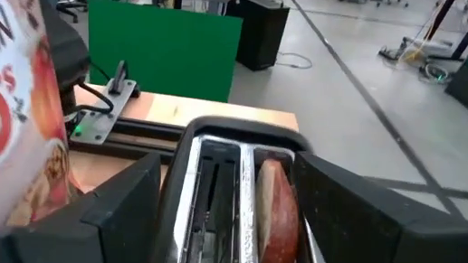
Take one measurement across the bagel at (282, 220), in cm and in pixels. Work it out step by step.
Actual size: about 2.6 cm
Edge pixels: (257, 220), (298, 220)
Apparent size = 298 - 257 = 41 px
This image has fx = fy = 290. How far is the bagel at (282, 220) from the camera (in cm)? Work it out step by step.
Depth = focal length * actual size / apparent size = 290 * 2.6 / 41 = 18.4 cm
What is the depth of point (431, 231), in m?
0.055
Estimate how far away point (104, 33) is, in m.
1.632
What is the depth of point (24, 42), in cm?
19.1
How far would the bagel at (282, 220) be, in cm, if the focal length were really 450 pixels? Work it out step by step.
Depth = focal length * actual size / apparent size = 450 * 2.6 / 41 = 28.5 cm
